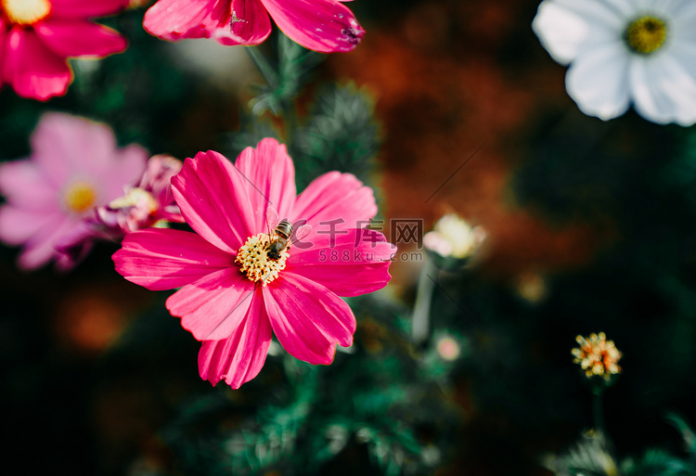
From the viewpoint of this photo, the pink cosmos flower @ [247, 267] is 17.0 cm away.
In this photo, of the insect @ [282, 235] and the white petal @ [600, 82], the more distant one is the white petal.
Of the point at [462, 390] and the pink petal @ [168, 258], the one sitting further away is the point at [462, 390].
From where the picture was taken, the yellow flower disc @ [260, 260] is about 17.1 cm away.
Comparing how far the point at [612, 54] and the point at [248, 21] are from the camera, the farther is the point at [612, 54].
